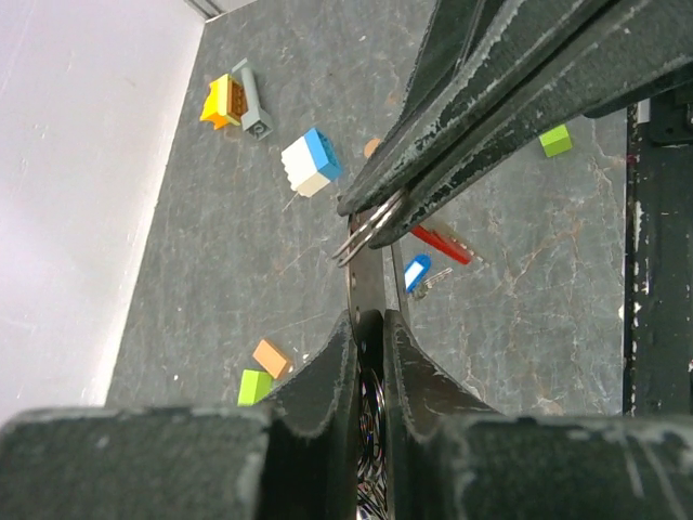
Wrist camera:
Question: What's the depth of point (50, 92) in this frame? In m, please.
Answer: 0.70 m

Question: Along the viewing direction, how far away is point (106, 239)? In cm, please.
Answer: 77 cm

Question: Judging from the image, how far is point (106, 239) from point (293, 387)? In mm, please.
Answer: 777 mm

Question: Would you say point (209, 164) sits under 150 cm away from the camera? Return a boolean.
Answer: True

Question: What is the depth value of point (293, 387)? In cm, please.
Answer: 9 cm

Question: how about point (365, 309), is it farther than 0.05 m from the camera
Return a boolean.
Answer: True

